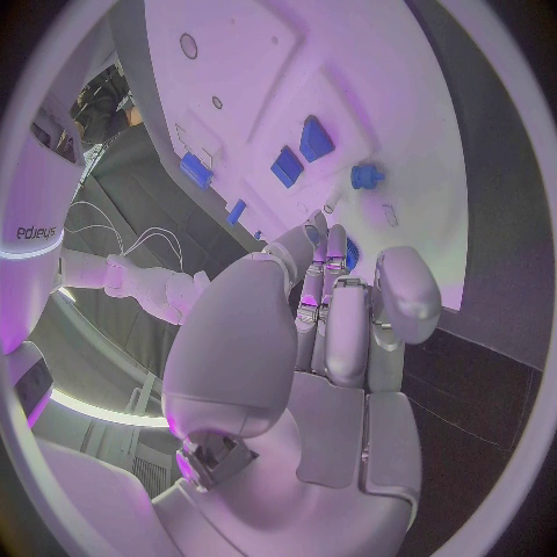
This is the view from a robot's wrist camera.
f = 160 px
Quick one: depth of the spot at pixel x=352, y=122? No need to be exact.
3 in.
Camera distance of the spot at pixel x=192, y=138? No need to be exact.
6 in.
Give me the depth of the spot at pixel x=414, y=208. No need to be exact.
3 in.
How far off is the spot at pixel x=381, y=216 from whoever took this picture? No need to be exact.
4 in.
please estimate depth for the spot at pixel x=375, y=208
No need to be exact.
4 in.
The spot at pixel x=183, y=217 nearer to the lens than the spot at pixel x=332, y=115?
No.
